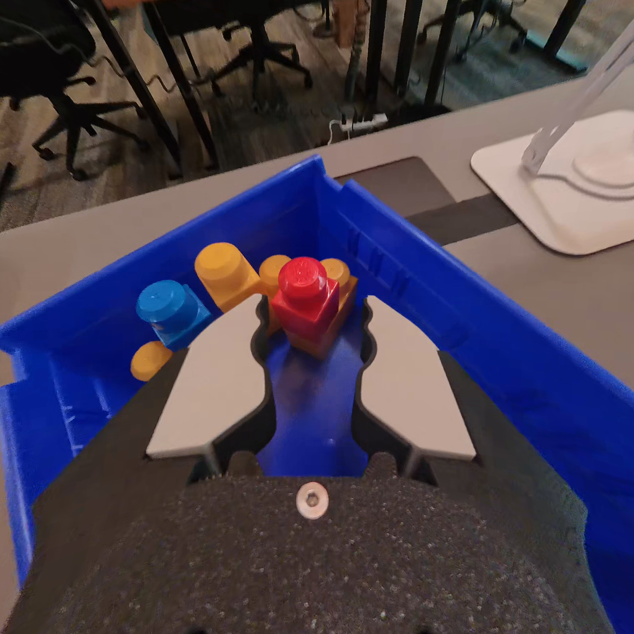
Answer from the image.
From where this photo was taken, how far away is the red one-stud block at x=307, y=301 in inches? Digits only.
5.8
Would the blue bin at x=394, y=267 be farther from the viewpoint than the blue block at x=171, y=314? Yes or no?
Yes
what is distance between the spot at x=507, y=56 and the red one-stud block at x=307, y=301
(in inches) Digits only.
104.2
